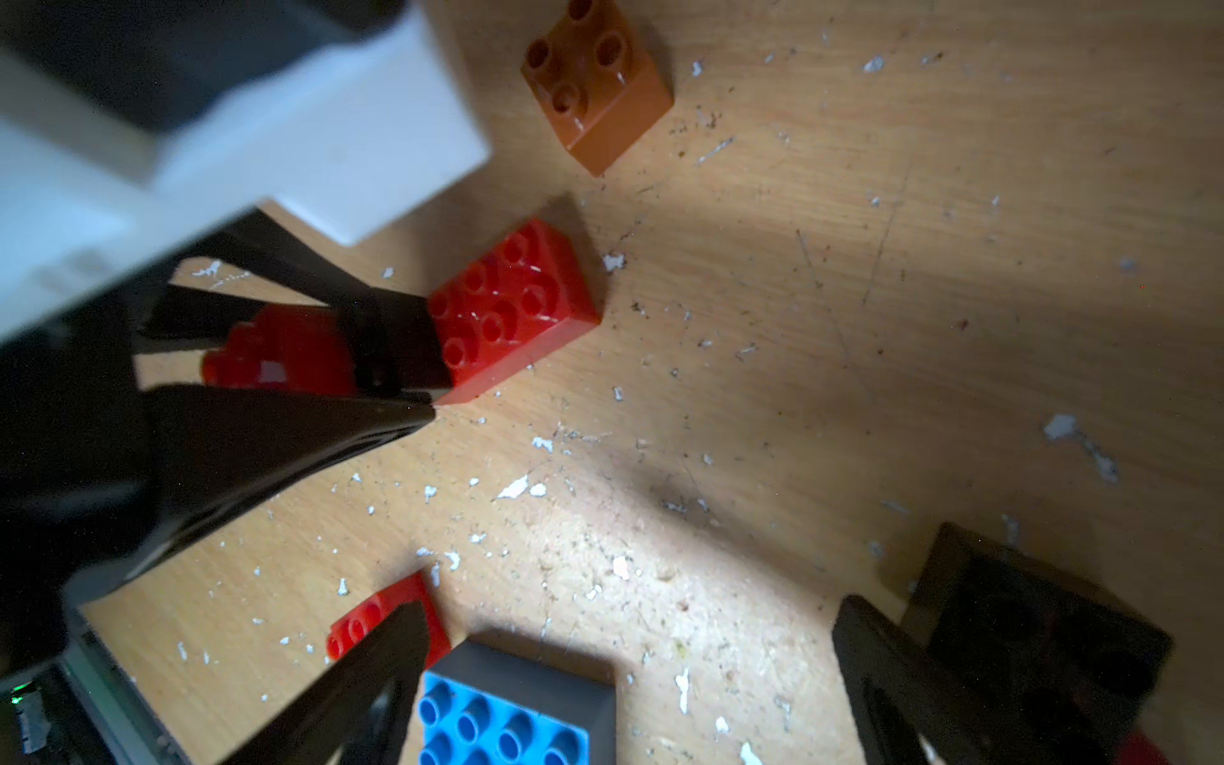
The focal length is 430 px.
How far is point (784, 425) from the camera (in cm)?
11.7
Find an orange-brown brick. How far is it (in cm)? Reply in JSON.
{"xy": [597, 86], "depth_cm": 11.9}
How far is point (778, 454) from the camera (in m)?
0.118
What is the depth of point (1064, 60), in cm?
9.4
